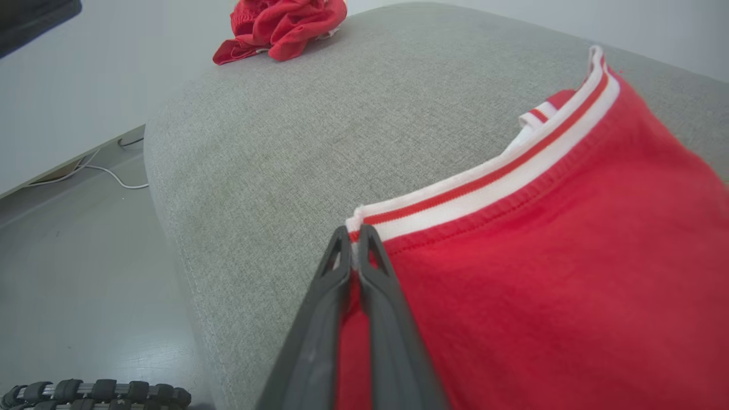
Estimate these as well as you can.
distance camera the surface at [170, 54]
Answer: About 743mm.
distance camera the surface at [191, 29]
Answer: About 742mm.
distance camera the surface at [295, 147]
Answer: About 204mm.
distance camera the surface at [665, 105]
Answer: About 181mm.
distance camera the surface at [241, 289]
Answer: About 148mm.
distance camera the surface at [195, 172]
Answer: About 226mm.
